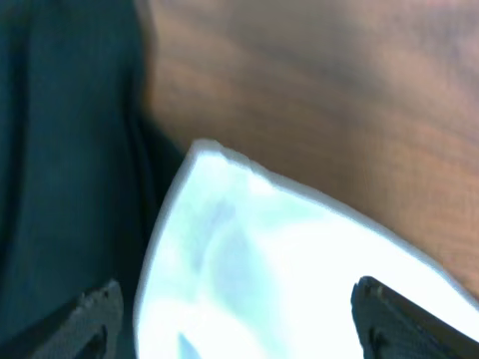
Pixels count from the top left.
Query: To get to the black garment at [48, 164], must the white fabric at [262, 250] move right or left in the picture?
Result: left
Query: For the gripper to reach the black garment at [48, 164], is the correct image-space direction down or up?
Result: up
Query: Tell me whether the black garment at [48, 164] needs to go down or up in the image to reach the white fabric at [262, 250].
Result: down
